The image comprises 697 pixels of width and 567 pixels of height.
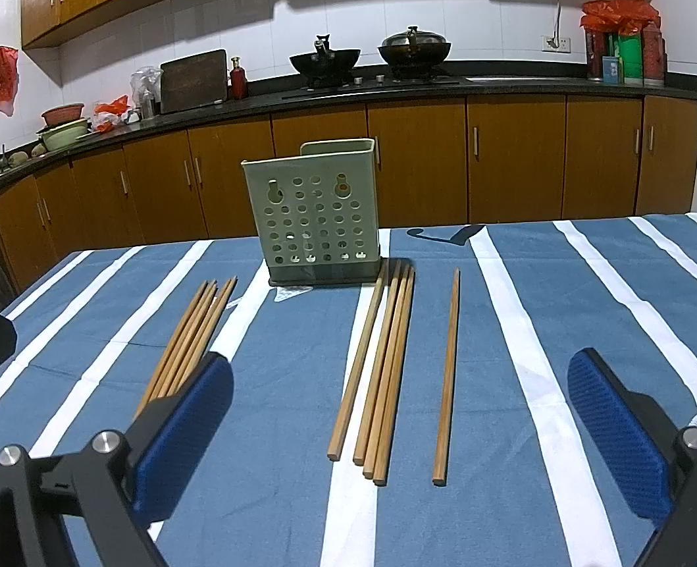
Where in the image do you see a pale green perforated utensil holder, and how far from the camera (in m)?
(316,215), 0.417 m

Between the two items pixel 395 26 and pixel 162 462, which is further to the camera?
pixel 395 26

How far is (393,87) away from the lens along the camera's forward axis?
1496mm

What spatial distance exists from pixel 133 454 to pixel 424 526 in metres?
0.18

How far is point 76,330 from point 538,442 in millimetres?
498

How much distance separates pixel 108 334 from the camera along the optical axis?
405 millimetres

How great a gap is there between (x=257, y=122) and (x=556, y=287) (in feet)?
4.70

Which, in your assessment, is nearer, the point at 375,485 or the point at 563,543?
the point at 563,543

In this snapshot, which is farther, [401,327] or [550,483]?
[401,327]

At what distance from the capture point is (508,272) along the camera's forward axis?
43.1 cm

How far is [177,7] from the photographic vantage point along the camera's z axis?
5.847ft

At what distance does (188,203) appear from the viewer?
172.5 centimetres

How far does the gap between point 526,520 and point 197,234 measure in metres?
1.84

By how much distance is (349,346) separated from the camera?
1.168ft

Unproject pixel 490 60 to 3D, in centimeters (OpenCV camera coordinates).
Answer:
(71.1, -114.9, 177.2)

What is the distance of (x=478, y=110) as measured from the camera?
1404mm

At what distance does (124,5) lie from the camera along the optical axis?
63.63 inches

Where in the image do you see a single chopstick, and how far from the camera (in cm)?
(449, 368), 30.8 cm

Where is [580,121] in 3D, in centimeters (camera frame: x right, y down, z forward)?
(93.6, -65.3, 135.7)
